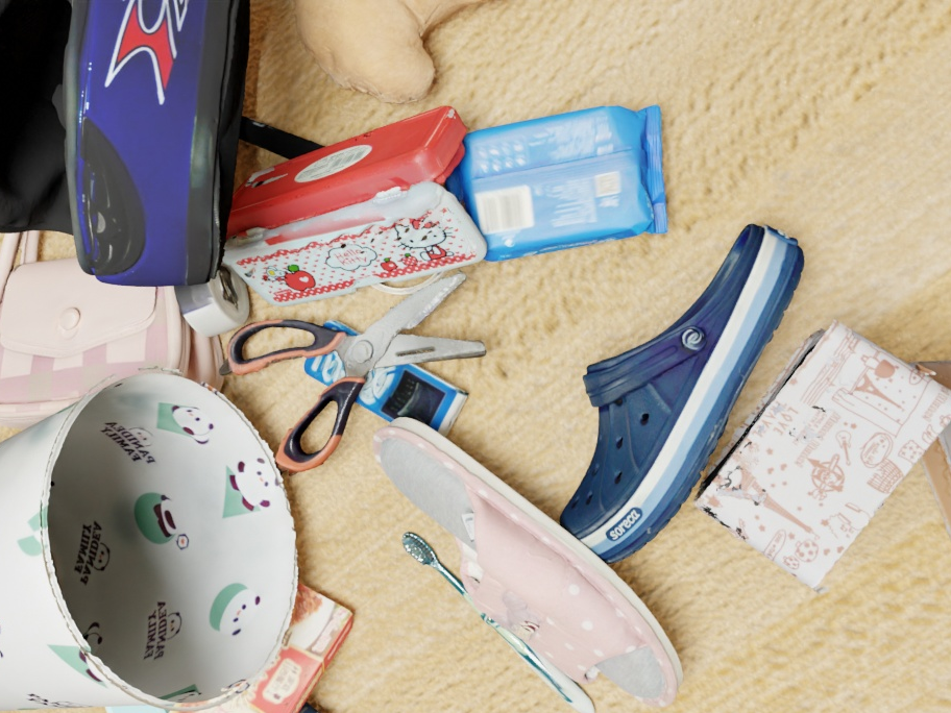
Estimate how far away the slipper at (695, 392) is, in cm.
63.6
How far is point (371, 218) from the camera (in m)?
0.656
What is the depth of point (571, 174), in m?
0.654
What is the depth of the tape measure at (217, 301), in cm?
74.7
